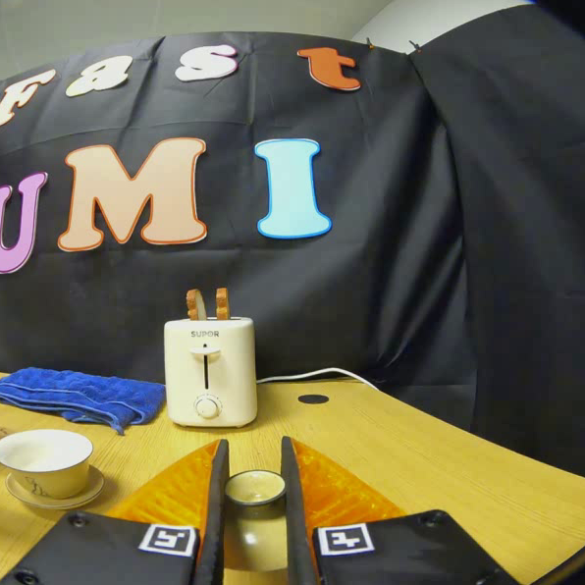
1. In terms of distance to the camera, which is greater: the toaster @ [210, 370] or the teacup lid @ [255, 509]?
toaster
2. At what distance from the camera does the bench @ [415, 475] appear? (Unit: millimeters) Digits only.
242
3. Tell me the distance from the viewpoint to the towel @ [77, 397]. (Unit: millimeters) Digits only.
436
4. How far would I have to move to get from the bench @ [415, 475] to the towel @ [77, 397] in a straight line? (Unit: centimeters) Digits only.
49.2
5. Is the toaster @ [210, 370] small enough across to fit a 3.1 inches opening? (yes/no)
no
